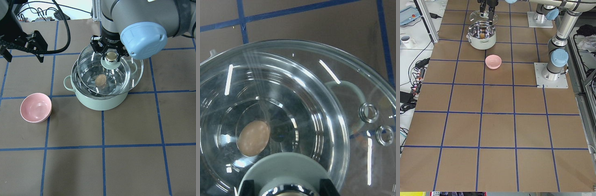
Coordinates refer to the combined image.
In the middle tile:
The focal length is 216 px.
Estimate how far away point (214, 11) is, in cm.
38.9
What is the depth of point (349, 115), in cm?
24.8
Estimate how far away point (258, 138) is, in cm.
31.1
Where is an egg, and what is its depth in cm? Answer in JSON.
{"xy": [253, 138], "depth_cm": 31.4}
